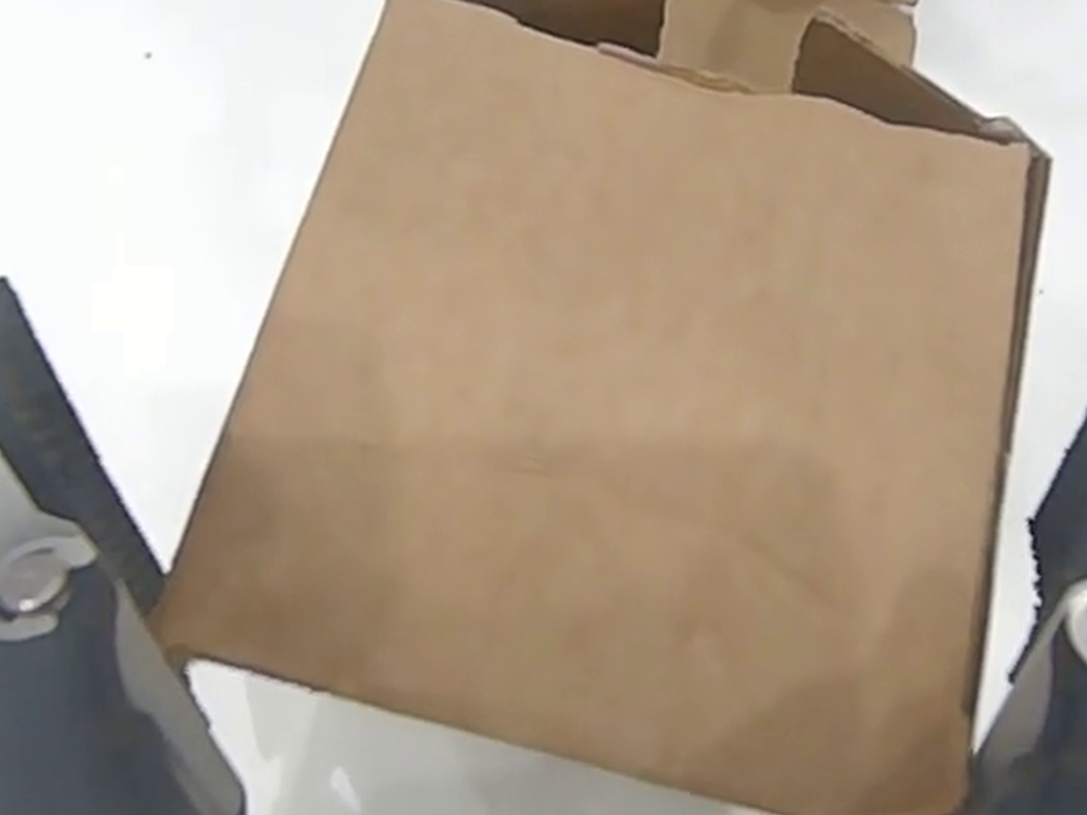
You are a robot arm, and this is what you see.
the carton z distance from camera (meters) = 0.10
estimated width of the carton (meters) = 0.08
